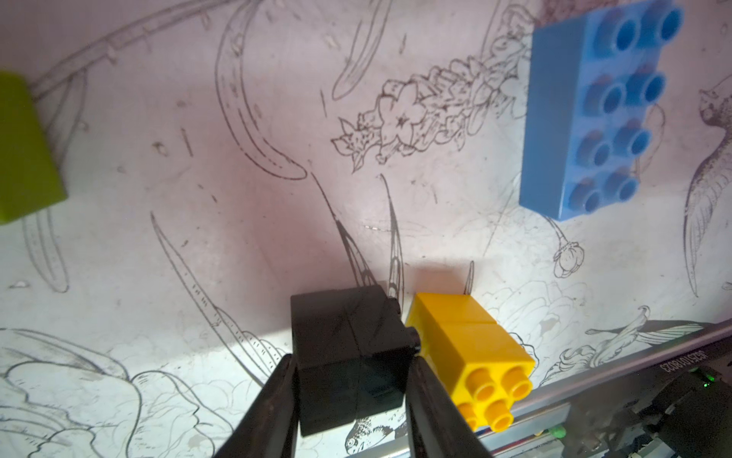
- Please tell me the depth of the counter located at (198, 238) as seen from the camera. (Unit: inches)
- 3.5 in.
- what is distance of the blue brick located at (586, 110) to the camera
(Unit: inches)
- I'd estimate 3.4 in.
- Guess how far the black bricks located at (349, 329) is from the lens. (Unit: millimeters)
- Estimated at 89 mm.
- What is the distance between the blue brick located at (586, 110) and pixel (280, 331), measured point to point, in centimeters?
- Just about 13.8 cm.
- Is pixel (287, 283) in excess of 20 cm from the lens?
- no
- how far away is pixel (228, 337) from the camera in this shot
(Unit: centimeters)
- Around 10.6 cm.
